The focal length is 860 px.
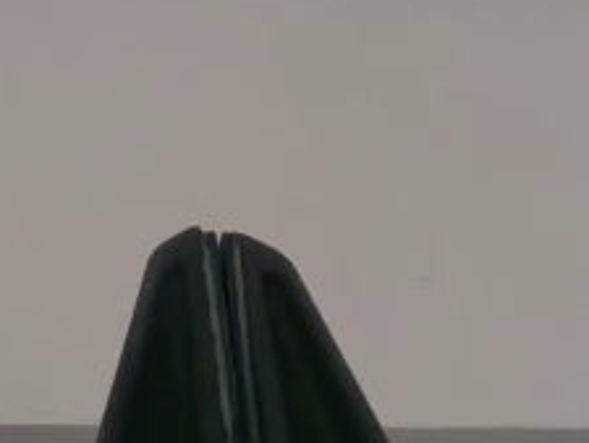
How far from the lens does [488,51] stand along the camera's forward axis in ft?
1.77

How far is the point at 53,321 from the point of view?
14.63 inches

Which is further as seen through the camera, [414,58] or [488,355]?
[414,58]

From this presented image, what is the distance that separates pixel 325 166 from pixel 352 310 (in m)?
0.10

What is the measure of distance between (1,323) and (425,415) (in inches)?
7.35

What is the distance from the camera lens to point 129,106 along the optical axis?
1.594 feet

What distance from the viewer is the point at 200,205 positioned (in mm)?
431

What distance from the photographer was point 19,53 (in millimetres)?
517

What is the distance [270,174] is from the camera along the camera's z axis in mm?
452

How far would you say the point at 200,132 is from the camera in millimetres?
472

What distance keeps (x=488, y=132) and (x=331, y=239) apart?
12.1cm

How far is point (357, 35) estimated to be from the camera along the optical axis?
1.797 feet

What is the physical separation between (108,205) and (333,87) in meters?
0.16

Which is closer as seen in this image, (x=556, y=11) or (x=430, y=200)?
(x=430, y=200)

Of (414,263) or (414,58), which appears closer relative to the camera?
(414,263)

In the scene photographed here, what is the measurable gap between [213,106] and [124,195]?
0.09 m

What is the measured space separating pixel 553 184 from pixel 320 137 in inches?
4.70

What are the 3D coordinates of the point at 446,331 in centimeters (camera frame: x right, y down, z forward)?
(6.5, 4.8, 38.7)

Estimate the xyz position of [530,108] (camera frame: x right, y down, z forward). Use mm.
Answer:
(126, -61, 500)

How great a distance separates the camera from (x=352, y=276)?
1.328 feet

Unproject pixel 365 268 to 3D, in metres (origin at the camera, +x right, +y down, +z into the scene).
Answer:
(0.031, 0.022, 0.408)
